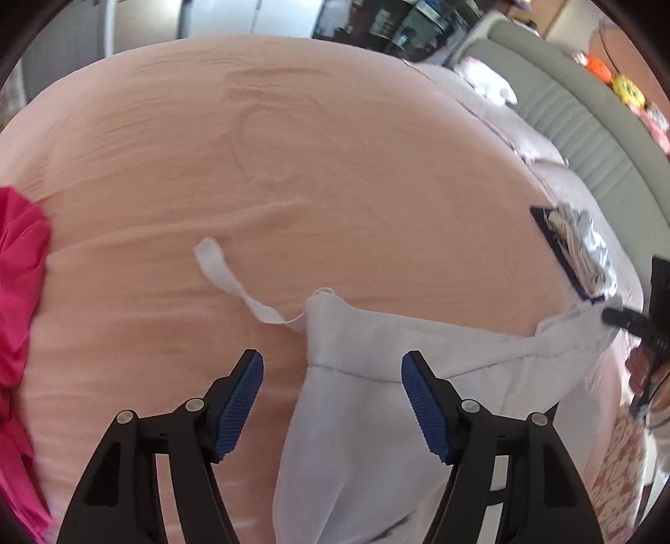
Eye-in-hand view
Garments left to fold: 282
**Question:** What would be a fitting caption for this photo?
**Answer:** Robot grippers work with a white piece of fabric on a bed.

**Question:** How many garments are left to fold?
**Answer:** 282 garments

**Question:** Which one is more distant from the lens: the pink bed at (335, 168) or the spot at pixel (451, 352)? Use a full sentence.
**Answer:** Of the pink bed at (335, 168) and the spot at pixel (451, 352), the one sitting further away is the pink bed at (335, 168).

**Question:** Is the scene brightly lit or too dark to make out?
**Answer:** The scene is brightly lit, and the main objects are easy to make out.

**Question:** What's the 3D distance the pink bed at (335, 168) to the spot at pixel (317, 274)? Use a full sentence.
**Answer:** The distance from the pink bed at (335, 168) to the spot at pixel (317, 274) is 123 millimetres.

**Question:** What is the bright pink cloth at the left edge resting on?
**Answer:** It is resting on the peach-coloured bed sheet.

